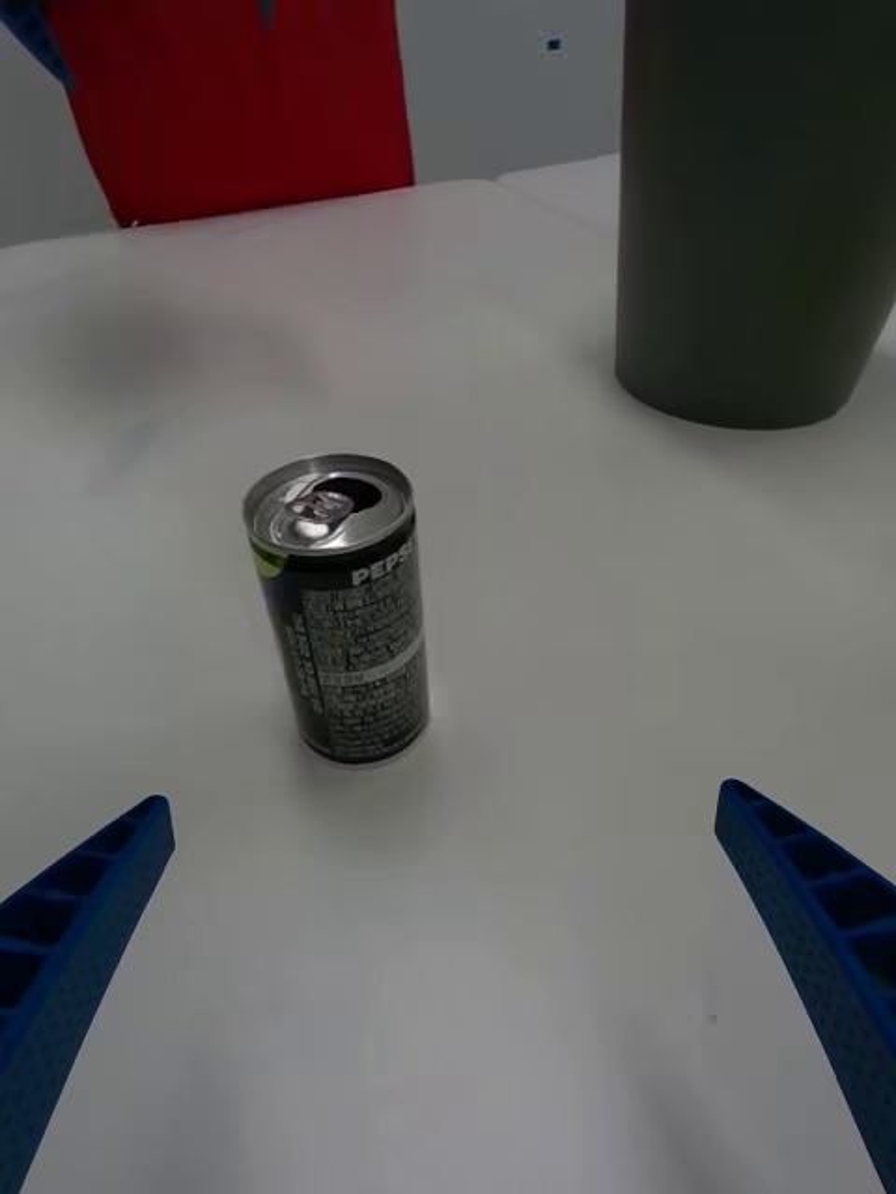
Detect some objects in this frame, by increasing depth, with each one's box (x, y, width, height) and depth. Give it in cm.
1. dark green trash bin: [616, 0, 280, 427]; 38.9 cm
2. red chair: [49, 0, 365, 226]; 77.3 cm

